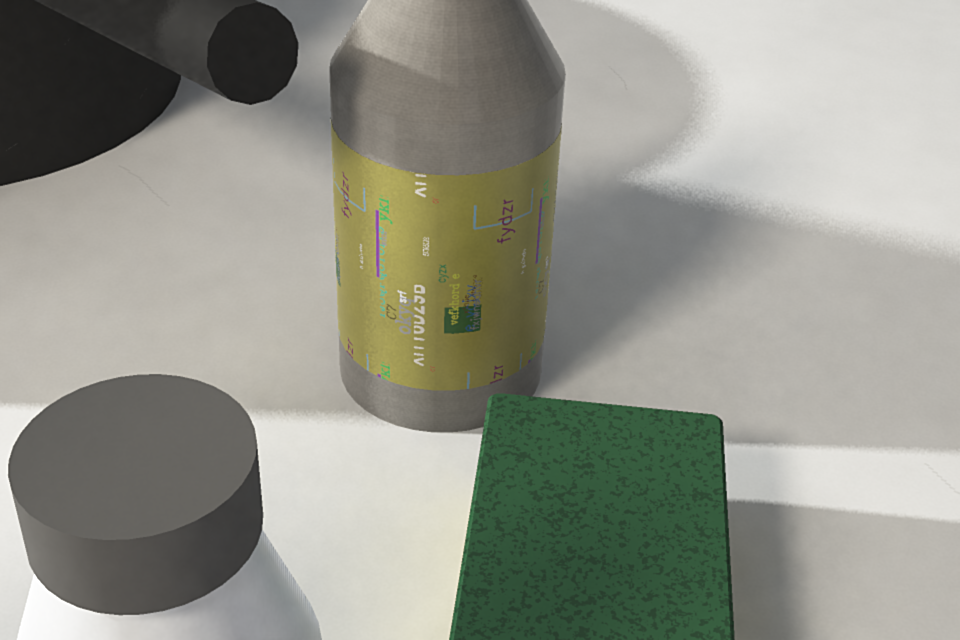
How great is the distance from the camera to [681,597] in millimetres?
276

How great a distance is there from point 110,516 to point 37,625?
0.026 m

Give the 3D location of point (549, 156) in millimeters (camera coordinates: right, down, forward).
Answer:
(17, -40, 329)

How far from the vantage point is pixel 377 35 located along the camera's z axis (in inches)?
12.23

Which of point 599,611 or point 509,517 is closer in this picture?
point 599,611

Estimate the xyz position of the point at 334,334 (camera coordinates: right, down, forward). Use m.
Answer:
(-0.043, 0.004, 0.396)

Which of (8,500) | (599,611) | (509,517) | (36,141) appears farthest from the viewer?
(36,141)

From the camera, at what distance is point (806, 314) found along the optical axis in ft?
1.354

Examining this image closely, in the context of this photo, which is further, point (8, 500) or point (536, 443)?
point (8, 500)

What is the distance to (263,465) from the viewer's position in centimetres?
35.1

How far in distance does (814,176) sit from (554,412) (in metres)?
0.203

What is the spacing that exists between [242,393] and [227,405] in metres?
0.204

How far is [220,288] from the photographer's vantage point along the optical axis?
413 mm

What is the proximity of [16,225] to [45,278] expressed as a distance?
0.034 m

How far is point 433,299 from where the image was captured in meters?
0.336

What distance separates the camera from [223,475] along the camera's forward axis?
0.162 metres

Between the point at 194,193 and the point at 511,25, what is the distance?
182 mm

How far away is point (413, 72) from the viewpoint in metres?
0.306

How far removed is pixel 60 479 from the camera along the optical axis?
6.33 inches

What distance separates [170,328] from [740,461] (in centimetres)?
17.0

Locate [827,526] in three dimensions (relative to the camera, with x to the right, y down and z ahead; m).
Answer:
(0.089, 0.053, 0.340)

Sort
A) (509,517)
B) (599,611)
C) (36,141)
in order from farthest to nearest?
1. (36,141)
2. (509,517)
3. (599,611)
